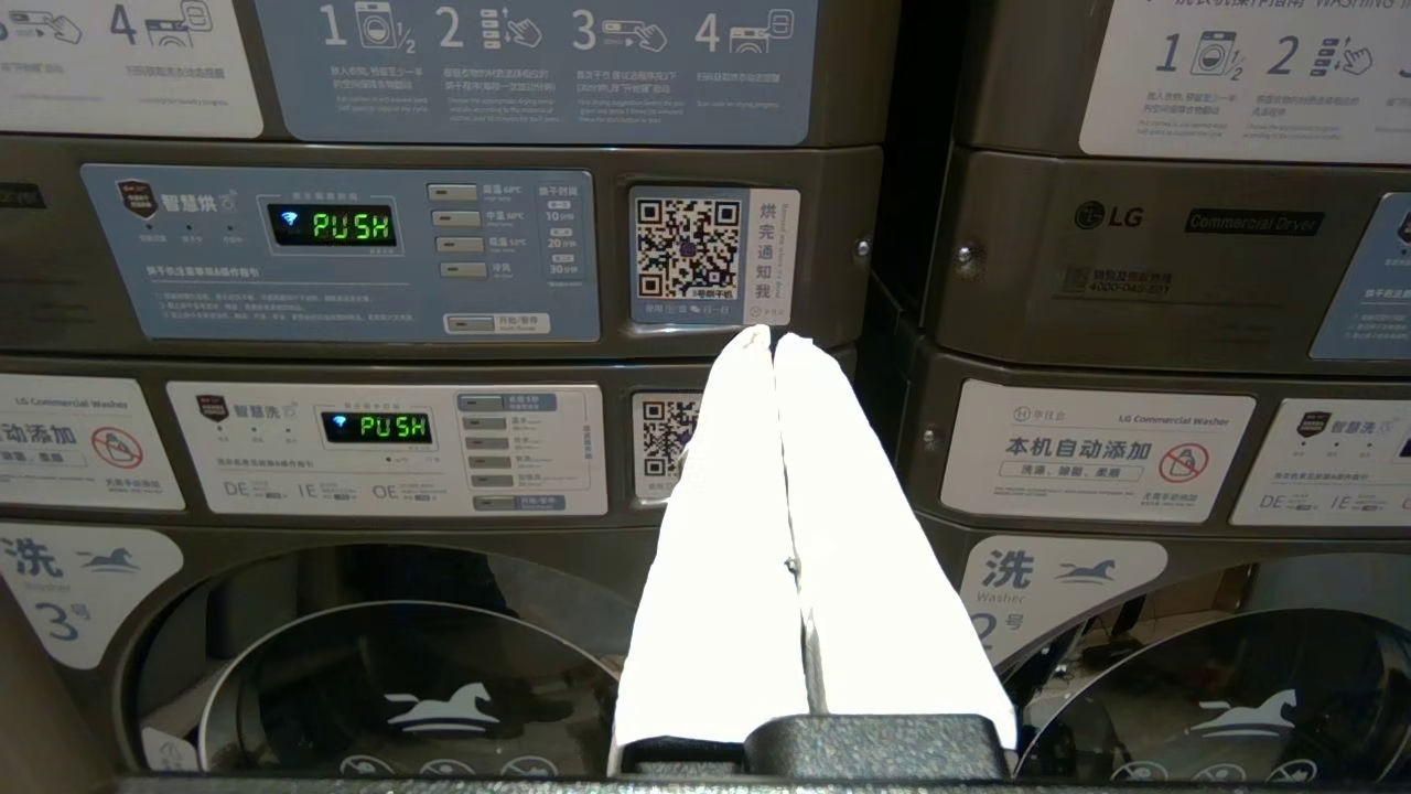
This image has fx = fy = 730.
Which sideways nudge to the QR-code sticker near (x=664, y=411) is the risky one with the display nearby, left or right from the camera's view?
left
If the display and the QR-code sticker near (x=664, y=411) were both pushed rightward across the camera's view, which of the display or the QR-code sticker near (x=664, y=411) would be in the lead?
the QR-code sticker
